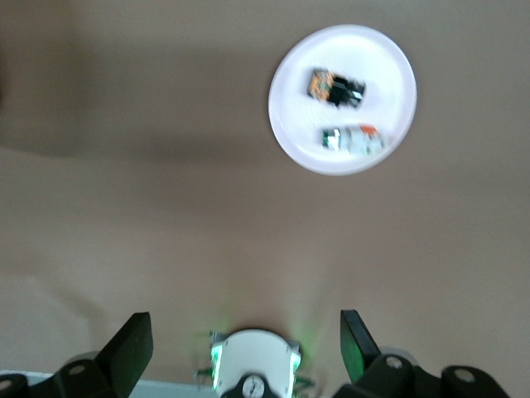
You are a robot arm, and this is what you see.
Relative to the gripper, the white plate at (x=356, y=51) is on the right.
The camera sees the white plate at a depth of 38 cm.
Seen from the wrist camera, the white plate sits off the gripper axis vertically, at 21 cm up.
